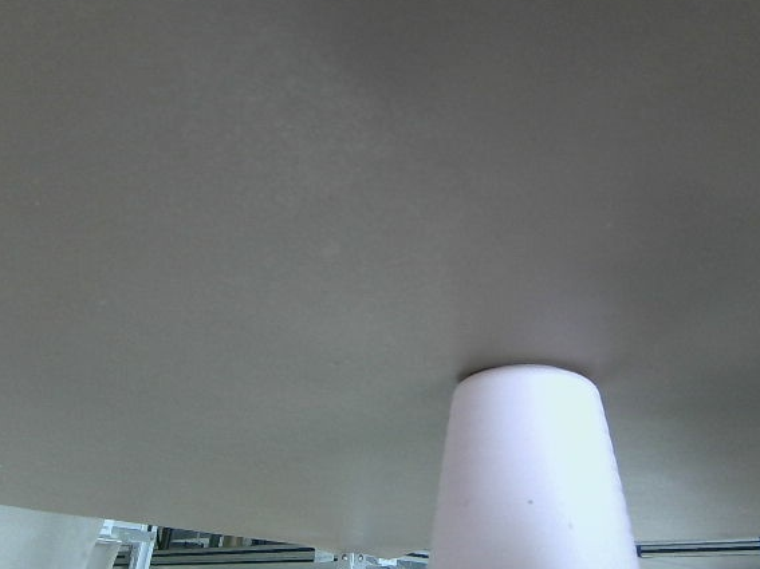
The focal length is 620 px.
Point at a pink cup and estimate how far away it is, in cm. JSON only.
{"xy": [536, 475], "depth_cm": 19.7}
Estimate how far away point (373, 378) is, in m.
0.247
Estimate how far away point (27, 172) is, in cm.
12.8
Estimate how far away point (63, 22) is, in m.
0.095
